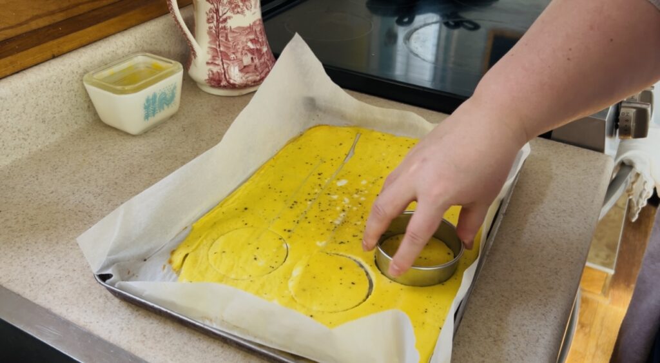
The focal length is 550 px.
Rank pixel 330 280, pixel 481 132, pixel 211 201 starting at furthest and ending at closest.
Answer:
pixel 211 201, pixel 330 280, pixel 481 132

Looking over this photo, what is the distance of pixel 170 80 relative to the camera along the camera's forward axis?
2.57 ft

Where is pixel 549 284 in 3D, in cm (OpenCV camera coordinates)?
(22, 10, 55)

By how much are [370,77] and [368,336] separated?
547mm

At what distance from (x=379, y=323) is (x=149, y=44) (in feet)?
2.11

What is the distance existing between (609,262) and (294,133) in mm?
1165

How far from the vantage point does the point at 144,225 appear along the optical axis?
1.94 ft

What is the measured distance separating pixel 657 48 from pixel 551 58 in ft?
0.30

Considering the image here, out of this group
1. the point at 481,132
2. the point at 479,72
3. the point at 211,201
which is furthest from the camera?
the point at 479,72

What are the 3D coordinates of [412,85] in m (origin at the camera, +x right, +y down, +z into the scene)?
(0.13, -0.15, 0.88)

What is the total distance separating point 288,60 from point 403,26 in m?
0.41

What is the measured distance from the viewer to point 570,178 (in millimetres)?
724

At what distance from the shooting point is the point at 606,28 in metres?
0.44

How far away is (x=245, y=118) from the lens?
732 mm

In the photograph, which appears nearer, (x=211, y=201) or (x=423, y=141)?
(x=423, y=141)

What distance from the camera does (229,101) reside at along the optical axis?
0.89m

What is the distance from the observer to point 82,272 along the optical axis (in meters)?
0.57

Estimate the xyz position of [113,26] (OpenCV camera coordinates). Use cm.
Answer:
(-33, -23, 83)

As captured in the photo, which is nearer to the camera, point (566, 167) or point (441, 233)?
point (441, 233)

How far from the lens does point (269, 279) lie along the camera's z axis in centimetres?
56

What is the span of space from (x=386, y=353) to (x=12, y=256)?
0.41 metres

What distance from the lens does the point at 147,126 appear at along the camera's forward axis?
797mm

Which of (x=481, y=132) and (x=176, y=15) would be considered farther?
(x=176, y=15)
